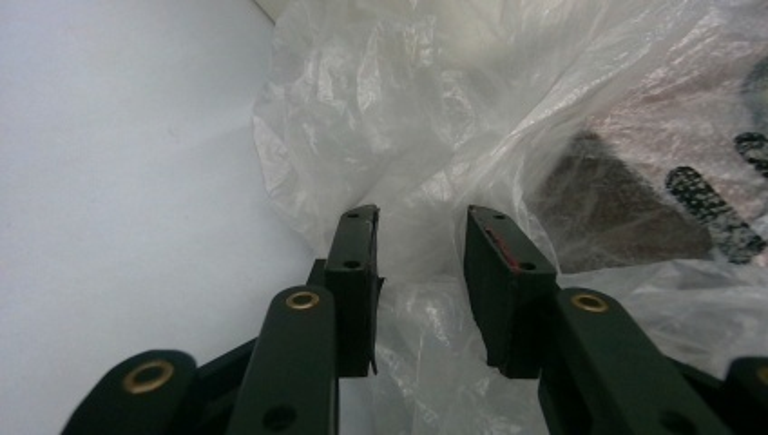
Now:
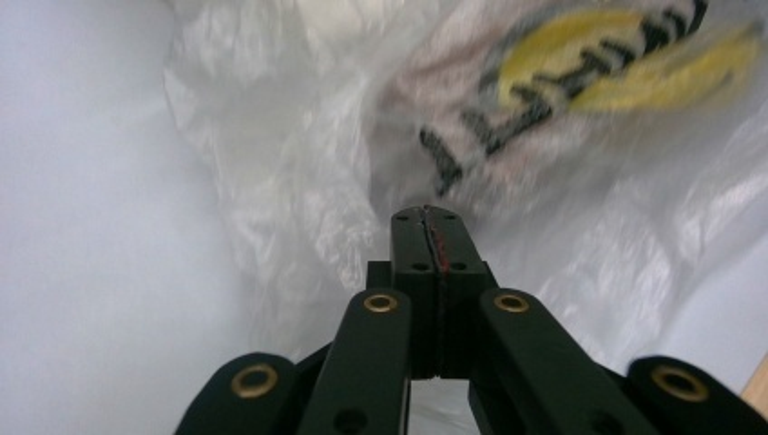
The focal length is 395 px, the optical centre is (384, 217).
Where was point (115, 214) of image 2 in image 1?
[160, 270]
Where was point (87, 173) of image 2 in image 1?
[130, 204]
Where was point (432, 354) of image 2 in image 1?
on the gripper
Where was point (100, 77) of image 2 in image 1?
[161, 79]
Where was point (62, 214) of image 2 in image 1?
[89, 261]
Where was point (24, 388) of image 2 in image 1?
out of view
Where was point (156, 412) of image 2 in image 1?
out of view
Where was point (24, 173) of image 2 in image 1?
[47, 195]
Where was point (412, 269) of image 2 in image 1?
on the gripper
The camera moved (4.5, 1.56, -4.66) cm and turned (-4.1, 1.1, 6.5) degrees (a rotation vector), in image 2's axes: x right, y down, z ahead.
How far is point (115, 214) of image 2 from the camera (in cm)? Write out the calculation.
In image 1: (160, 270)
Lens distortion: small
Corrected for the turn = (160, 270) rotated by (4.1, -1.1, -6.5) degrees = (158, 267)
Disparity in y = 267 − 214 = 53 px
Pixels from centre = 267 − 217 = 50 px
Depth = (focal length × move down − pixels from centre × move ahead) / disparity = (395 × 1.56 − 50 × (-4.66)) / 53 = (616.2 − (-233)) / 53 = 849.2 / 53 = 16.0 cm
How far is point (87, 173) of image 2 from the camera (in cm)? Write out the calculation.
In image 1: (130, 204)
Lens distortion: small
Corrected for the turn = (130, 204) rotated by (4.1, -1.1, -6.5) degrees = (117, 205)
Disparity in y = 205 − 173 = 32 px
Pixels from centre = 205 − 217 = -12 px
Depth = (focal length × move down − pixels from centre × move ahead) / disparity = (395 × 1.56 − (-12) × (-4.66)) / 32 = (616.2 − 55.92) / 32 = 560.28 / 32 = 17.5 cm
